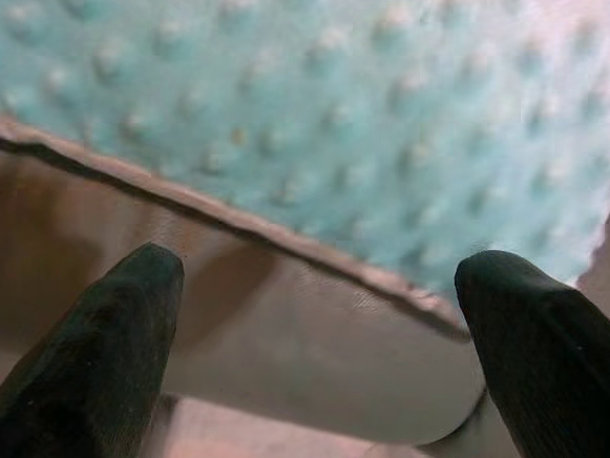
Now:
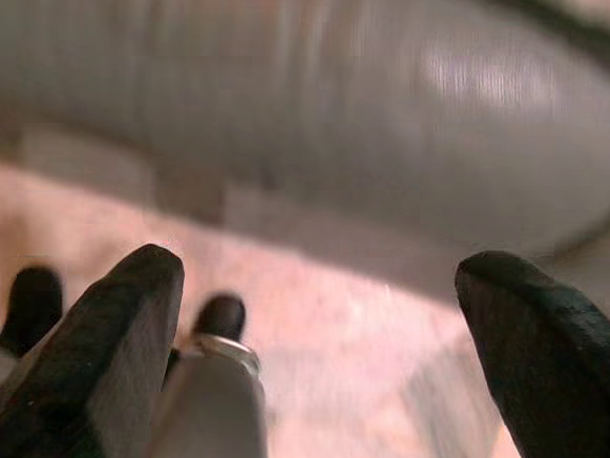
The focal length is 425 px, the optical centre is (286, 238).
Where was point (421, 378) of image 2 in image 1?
out of view
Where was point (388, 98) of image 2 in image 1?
[217, 348]
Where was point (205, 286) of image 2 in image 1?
hidden
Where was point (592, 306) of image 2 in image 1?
on the gripper
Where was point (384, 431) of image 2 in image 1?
out of view
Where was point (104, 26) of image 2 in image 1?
out of view
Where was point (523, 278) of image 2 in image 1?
on the gripper
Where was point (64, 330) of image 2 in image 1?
on the gripper
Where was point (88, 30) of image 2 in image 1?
out of view
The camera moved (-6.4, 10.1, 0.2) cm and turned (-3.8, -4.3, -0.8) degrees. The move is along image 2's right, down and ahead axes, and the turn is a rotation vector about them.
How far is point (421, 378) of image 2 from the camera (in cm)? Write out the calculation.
In image 1: out of view, so can't triangulate
Depth by eye ≈ 67.6 cm
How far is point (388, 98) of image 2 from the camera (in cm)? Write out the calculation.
In image 1: (217, 348)
Lens distortion: small
Corrected for the turn = (217, 348) rotated by (3.8, 4.3, 0.8) degrees = (249, 317)
Disparity in y = 317 - 98 = 219 px
Pixels from centre = 317 - 238 = 79 px
Depth = (focal length · move down - pixels from centre · move ahead) / disparity = (425 · 10.1 - 79 · 0.2) / 219 = (4292.5 - 15.8) / 219 = 4276.7 / 219 = 19.5 cm
